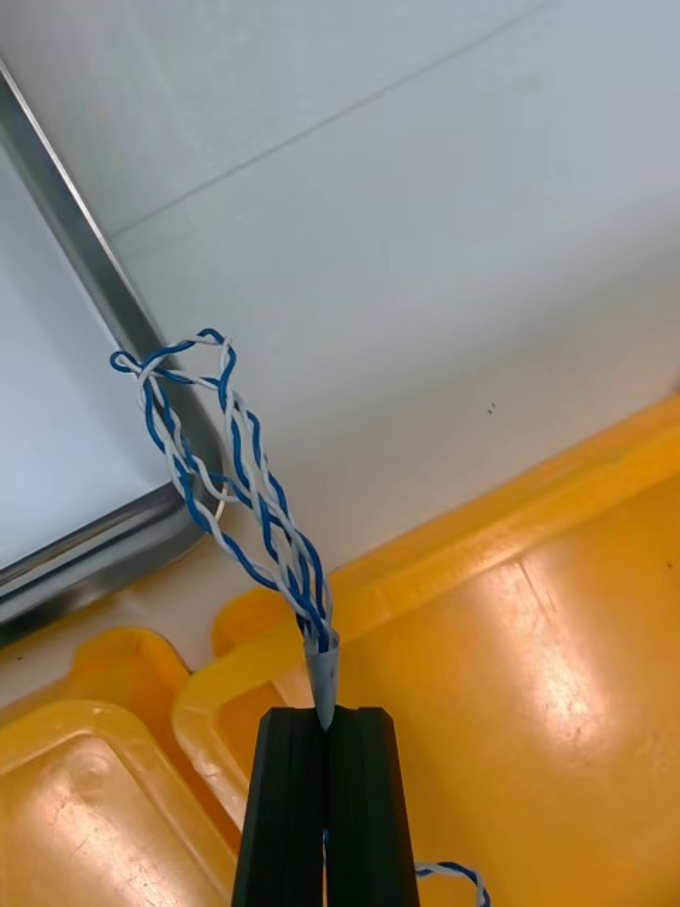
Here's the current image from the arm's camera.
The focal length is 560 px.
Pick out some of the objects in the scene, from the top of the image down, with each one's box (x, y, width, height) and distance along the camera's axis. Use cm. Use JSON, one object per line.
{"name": "metal tray", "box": [0, 61, 221, 563], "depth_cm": 23.3}
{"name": "yellow plastic bin", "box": [173, 400, 507, 507], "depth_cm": 27.7}
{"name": "yellow plastic bin", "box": [0, 628, 239, 225], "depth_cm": 23.9}
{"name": "yellow plastic bin", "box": [0, 700, 234, 207], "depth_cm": 27.8}

